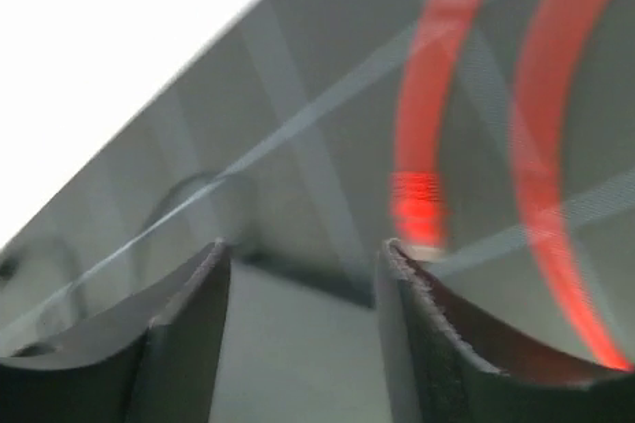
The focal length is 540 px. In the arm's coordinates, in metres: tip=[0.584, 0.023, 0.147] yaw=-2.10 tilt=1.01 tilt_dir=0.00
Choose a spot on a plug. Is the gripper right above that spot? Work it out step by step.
Plug: at (418, 208)
Where the gripper would land: (472, 221)
Error right in the picture ~ -0.027 m
Error up in the picture ~ 0.004 m
Picture right, in the arm's axes = (cos(yaw), sin(yaw)) = (cos(-2.10), sin(-2.10)) = (-0.505, -0.863)
Picture up, in the arm's axes = (-sin(yaw), cos(yaw)) = (0.863, -0.505)
Move = error right * picture right + error up * picture up = -0.027 * (-0.505, -0.863) + 0.004 * (0.863, -0.505) = (0.017, 0.021) m
New position = tip + move = (0.584, 0.023) + (0.017, 0.021) = (0.601, 0.044) m
Length of the move = sqrt(0.017**2 + 0.021**2) = 0.027 m
Lined up (within 0.02 m)? 0.027 >= 0.02, so no
